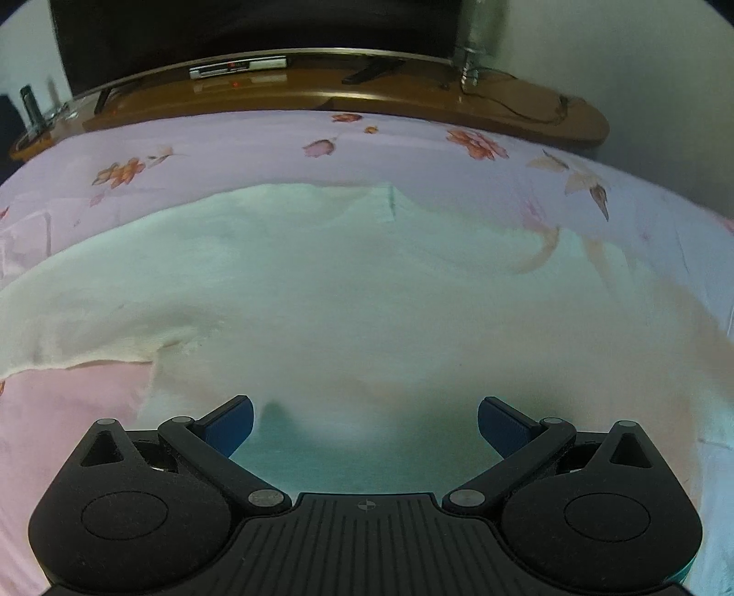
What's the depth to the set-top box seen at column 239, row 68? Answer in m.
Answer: 0.666 m
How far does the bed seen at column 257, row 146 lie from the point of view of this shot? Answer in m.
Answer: 0.310 m
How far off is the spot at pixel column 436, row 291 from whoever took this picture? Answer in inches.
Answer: 8.5 in
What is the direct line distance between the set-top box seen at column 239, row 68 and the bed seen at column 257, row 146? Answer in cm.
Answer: 62.6 cm
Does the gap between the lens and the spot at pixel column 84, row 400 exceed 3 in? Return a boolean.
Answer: True
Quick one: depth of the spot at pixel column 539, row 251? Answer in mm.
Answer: 247 mm
